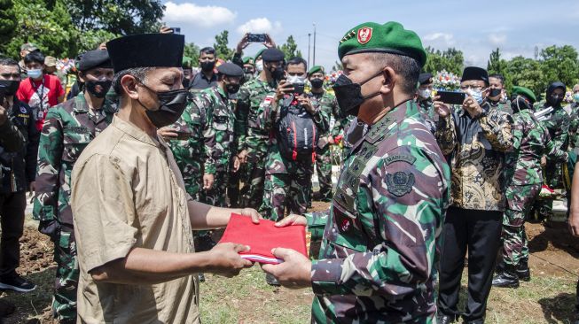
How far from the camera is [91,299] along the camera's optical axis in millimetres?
2076

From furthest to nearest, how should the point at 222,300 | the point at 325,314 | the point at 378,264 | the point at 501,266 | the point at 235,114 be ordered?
the point at 235,114
the point at 501,266
the point at 222,300
the point at 325,314
the point at 378,264

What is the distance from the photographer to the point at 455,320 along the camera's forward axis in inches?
187

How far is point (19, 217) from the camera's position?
5160 mm

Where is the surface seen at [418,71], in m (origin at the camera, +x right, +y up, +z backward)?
(0.60, 0.42, -2.16)

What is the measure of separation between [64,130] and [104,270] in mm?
2636

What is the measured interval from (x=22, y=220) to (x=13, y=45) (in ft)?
54.8

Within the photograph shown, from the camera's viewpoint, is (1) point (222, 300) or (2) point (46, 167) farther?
(1) point (222, 300)

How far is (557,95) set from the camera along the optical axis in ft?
28.5

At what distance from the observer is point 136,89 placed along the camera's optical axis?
2164 mm

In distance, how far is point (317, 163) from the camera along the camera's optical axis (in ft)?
30.8

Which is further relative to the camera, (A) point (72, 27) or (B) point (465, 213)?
(A) point (72, 27)

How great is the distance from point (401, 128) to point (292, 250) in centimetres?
71

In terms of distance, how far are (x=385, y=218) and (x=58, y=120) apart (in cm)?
334

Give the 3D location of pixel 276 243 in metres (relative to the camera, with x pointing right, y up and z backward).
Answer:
(-0.06, -0.38, -2.19)

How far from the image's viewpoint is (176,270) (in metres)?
1.87

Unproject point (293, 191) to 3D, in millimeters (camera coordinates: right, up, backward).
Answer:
(46, -389, -6098)

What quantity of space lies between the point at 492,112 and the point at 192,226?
310 cm

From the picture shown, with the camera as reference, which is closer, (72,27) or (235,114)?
(235,114)

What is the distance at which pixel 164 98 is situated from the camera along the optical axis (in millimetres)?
2203

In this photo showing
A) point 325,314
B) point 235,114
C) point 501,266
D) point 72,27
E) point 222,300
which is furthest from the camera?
point 72,27

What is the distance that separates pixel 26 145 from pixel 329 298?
4.67 metres

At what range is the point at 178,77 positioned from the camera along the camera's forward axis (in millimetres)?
2271
